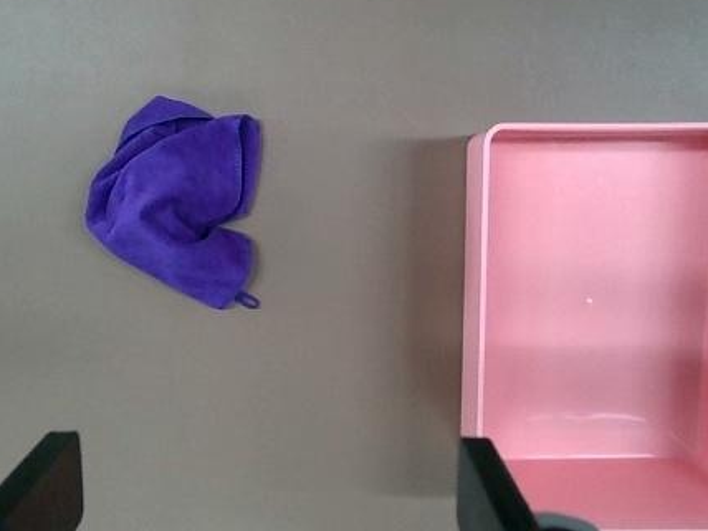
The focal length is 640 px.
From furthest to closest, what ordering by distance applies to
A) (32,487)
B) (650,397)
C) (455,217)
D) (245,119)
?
(650,397)
(455,217)
(245,119)
(32,487)

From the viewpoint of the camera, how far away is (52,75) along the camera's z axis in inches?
20.89

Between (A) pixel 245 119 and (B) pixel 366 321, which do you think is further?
(B) pixel 366 321

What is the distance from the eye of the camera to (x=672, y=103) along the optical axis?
557 mm

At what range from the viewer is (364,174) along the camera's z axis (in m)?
0.560

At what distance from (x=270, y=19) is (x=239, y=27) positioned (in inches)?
1.10

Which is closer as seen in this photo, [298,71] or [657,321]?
[298,71]

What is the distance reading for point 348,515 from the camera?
62.8cm

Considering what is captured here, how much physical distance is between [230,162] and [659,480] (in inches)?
18.25

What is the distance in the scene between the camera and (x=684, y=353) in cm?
60.3

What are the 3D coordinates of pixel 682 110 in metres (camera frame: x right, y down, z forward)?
(0.284, -0.135, 0.559)

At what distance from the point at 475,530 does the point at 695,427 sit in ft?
1.870

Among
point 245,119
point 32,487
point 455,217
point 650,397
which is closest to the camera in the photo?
point 32,487

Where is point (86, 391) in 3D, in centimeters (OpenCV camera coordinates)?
(-24.9, 11.7, 59.2)

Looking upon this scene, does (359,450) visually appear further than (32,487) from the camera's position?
Yes

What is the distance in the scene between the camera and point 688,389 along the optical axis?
2.003ft

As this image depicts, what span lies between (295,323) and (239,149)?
165 mm

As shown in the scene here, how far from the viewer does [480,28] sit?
53.7 centimetres

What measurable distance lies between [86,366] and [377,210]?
0.304 meters

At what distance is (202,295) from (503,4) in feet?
1.178

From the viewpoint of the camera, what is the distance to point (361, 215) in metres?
0.568

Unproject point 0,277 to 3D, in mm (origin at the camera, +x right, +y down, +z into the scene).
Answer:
(-322, 11, 566)

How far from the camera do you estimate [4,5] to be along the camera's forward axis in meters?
0.516
